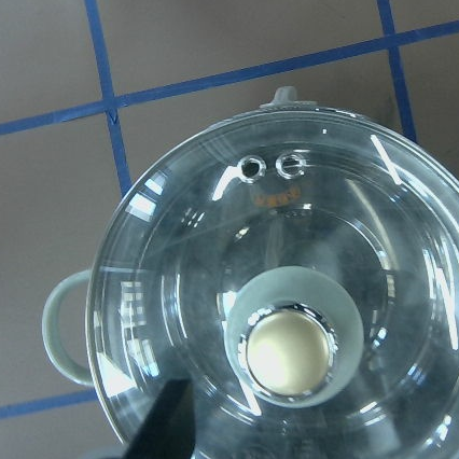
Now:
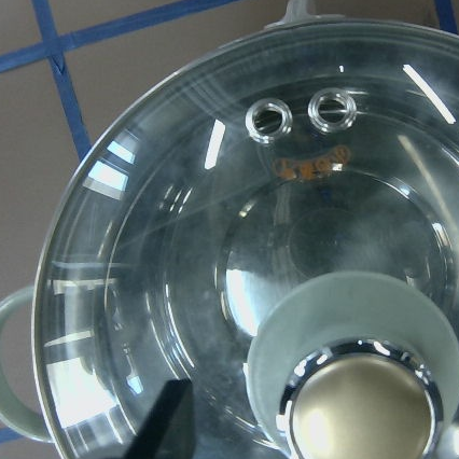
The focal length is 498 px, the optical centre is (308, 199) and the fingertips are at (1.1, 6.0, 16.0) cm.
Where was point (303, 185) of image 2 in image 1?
[285, 220]
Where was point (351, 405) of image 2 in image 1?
[283, 340]
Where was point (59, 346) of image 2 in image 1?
[103, 328]
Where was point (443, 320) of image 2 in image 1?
[353, 304]
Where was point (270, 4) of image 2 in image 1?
[272, 84]
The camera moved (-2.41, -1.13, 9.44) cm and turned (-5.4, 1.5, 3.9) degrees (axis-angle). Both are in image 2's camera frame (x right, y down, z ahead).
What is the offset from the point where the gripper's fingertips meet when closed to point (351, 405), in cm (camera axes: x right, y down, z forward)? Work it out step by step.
Same point in image 1: (283, 340)
Lens distortion: small
Without the rotation = (283, 340) rotated by (5.4, -1.5, -3.9) degrees = (278, 292)
Parallax in y = 292 − 405 = -113 px
Pixels from centre = 292 − 199 = 93 px
Depth = (focal length × move down − pixels from centre × move ahead) ÷ parallax = (498 × (-1.13) − 93 × 9.44) ÷ (-113) = (-562.74 − 877.92) ÷ (-113) = -1440.66 ÷ (-113) = 12.7 cm
Right of the camera = (x − centre x) × depth ÷ focal length = (351 − 308) × 12.7 ÷ 498 = 1.1 cm
Down from the camera = (y − centre y) × depth ÷ focal length = (405 − 199) × 12.7 ÷ 498 = 5.3 cm
Offset = (right, down, depth) − fingertips = (1.1, 5.3, 12.7) − (1.1, 6.0, 16.0) = (0.0, -0.7, -3.3) cm
If I closed now, would that point be between the fingertips? maybe
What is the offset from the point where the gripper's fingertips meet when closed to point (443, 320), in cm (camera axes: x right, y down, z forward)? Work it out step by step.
Same point in image 1: (353, 304)
Lens distortion: small
Without the rotation = (353, 304) rotated by (5.4, -1.5, -3.9) degrees = (345, 253)
Parallax in x = 345 − 443 = -98 px
Pixels from centre = 345 − 308 = 37 px
Depth = (focal length × move right − pixels from centre × move ahead) ÷ parallax = (498 × (-2.41) − 37 × 9.44) ÷ (-98) = (-1200.18 − 349.28) ÷ (-98) = -1549.46 ÷ (-98) = 15.8 cm
Right of the camera = (x − centre x) × depth ÷ focal length = (443 − 308) × 15.8 ÷ 498 = 4.3 cm
Down from the camera = (y − centre y) × depth ÷ focal length = (320 − 199) × 15.8 ÷ 498 = 3.8 cm
Offset = (right, down, depth) − fingertips = (4.3, 3.8, 15.8) − (1.1, 6.0, 16.0) = (3.2, -2.2, -0.2) cm
If I closed now, would that point be between the fingertips? no
